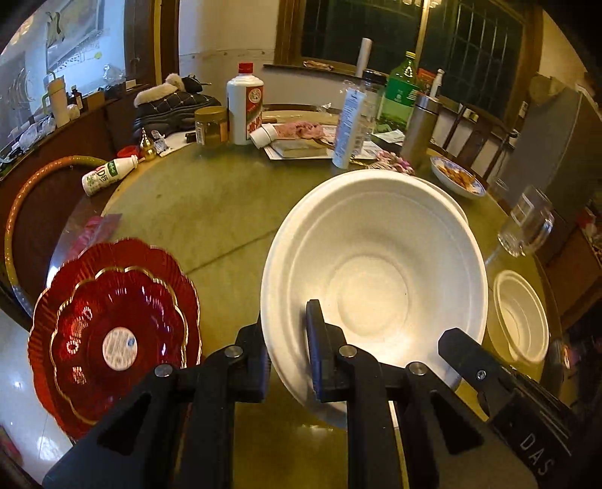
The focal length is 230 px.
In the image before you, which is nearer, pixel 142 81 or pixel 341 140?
pixel 341 140

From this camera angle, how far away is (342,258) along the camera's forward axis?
5.61 inches

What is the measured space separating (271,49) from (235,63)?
0.969ft

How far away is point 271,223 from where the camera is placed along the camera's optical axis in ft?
1.150

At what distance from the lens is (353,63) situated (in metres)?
1.235

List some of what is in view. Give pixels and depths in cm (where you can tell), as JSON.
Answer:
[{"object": "stacked red plates", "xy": [113, 338], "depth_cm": 16.9}, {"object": "table", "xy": [210, 210], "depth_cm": 35.9}, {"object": "held bowl", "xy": [376, 270], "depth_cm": 14.7}, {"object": "small bowl", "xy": [521, 316]}]

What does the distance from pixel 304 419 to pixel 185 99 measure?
0.733m

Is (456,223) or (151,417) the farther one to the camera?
(456,223)

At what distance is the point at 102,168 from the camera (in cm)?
36.1

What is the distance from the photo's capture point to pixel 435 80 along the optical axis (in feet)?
3.325

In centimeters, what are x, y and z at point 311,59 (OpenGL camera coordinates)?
(15.7, 135.0, -126.6)

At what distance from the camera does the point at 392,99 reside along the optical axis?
57.8 centimetres

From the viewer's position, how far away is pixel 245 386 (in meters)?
0.068

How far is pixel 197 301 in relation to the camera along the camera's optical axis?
6.66 inches

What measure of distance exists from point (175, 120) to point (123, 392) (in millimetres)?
634

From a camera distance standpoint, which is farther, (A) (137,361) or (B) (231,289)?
(B) (231,289)

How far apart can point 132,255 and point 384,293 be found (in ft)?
0.762

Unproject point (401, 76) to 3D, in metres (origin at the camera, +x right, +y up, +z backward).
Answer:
(0.349, 0.532, -0.516)
